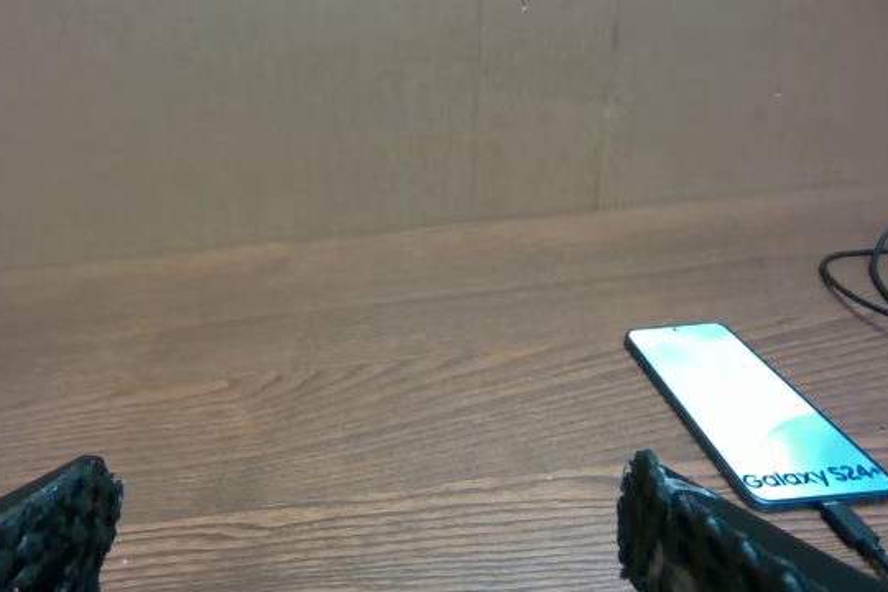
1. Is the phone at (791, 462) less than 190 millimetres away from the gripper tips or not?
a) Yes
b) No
b) No
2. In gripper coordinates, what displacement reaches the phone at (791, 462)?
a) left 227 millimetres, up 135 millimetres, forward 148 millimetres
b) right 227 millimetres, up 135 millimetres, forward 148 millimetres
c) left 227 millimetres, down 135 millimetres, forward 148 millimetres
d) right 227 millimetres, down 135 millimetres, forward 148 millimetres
d) right 227 millimetres, down 135 millimetres, forward 148 millimetres
